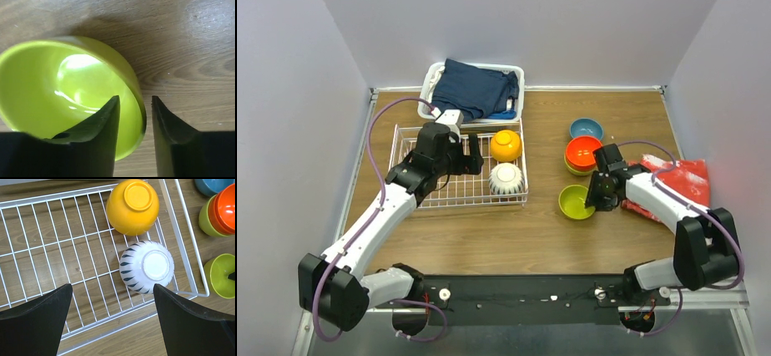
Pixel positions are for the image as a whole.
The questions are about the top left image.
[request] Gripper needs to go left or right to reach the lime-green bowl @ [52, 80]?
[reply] left
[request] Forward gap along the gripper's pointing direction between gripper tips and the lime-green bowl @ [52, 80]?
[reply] approximately 2.5 centimetres
